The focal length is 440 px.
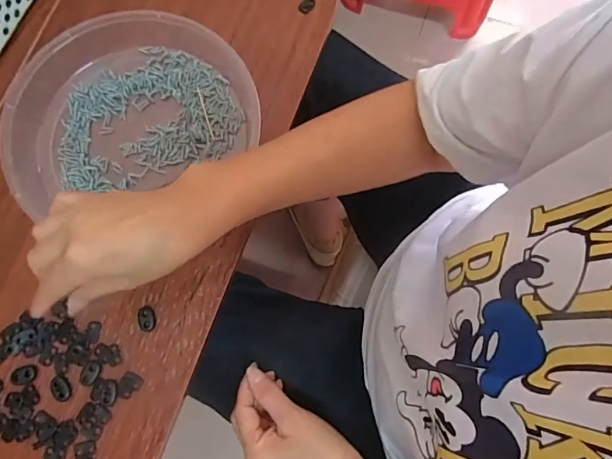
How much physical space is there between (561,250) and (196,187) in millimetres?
228

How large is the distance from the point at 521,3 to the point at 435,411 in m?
1.444

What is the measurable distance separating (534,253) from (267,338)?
29.1 cm

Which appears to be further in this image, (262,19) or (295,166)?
(262,19)

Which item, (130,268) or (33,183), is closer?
(130,268)

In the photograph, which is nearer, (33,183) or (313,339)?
(33,183)

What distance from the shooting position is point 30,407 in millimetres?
381

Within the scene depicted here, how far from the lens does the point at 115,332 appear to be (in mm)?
397

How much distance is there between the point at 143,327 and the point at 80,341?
0.057 m

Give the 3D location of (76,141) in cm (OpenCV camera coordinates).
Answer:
(-22.8, -8.7, 43.4)

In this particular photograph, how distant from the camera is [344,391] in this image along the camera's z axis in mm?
443

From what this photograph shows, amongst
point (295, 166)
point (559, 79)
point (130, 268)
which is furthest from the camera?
point (295, 166)

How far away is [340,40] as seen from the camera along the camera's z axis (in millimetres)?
543

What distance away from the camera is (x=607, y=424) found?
0.575 ft

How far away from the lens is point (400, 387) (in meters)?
0.352

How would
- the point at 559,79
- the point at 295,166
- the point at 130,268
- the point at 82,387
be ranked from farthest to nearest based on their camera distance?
1. the point at 82,387
2. the point at 295,166
3. the point at 130,268
4. the point at 559,79

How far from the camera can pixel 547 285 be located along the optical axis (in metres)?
0.224

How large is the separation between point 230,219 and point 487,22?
3.627 ft

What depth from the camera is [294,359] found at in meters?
0.453

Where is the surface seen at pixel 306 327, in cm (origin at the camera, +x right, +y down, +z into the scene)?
(0.0, 10.7, 48.5)

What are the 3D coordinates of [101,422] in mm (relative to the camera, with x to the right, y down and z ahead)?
(-177, 167, 380)

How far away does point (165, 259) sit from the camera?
0.993 feet

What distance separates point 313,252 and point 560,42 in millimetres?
670
